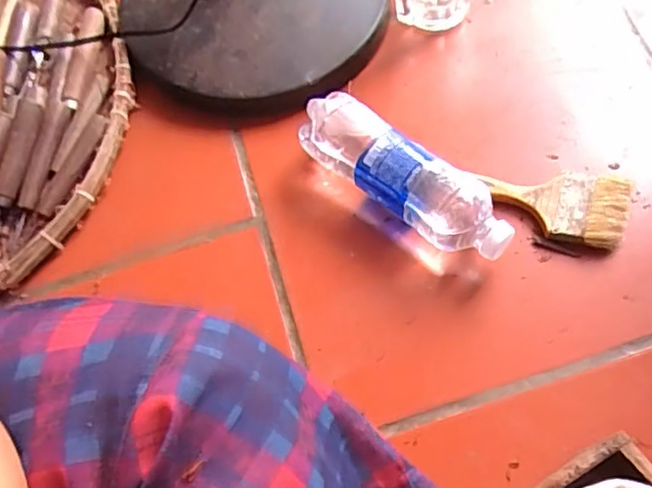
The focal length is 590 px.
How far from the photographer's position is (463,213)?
48.0 cm

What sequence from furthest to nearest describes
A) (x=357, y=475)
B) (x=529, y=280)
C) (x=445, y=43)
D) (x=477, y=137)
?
1. (x=445, y=43)
2. (x=477, y=137)
3. (x=529, y=280)
4. (x=357, y=475)

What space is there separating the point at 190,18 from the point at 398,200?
0.937ft

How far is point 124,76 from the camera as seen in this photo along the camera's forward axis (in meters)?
0.647

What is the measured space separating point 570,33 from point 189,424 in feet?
1.748

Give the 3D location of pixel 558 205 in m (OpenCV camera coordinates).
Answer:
(0.205, -0.034, 0.503)

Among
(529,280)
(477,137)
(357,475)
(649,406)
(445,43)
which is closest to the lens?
(357,475)

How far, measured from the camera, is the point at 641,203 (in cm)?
50.9

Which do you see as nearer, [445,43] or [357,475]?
[357,475]

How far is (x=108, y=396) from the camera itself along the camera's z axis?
29.6cm

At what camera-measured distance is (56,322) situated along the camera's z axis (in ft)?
1.113

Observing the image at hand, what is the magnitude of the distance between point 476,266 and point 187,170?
30.0 cm

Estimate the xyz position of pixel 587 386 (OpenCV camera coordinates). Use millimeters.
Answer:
(209, 113, 437)

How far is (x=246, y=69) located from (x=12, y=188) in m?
0.244

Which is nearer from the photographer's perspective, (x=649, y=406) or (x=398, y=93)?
(x=649, y=406)

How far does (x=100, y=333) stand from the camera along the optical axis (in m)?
0.322

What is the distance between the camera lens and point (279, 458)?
1.005 ft

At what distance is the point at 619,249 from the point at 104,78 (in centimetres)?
52.4

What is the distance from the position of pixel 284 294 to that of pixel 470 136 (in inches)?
9.23

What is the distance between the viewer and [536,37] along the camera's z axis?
0.611 metres

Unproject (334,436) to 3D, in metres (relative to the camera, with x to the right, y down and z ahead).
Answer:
(0.006, 0.122, 0.362)

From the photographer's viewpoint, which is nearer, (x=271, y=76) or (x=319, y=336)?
(x=319, y=336)

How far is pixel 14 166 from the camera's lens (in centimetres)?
60.9
